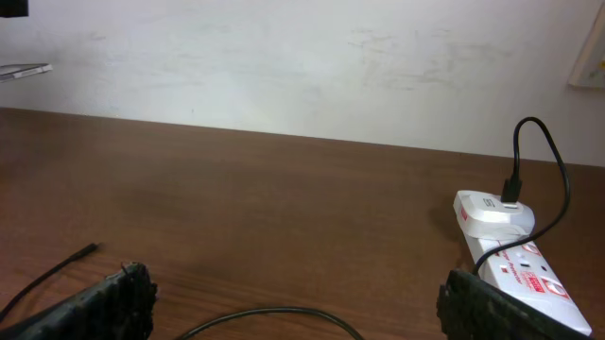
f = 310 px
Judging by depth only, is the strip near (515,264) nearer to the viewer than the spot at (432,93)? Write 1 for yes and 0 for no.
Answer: 1
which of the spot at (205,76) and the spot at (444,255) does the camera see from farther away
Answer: spot at (205,76)
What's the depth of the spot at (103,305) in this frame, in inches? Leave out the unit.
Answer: 2.9
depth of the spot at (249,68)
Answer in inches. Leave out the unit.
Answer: 23.5
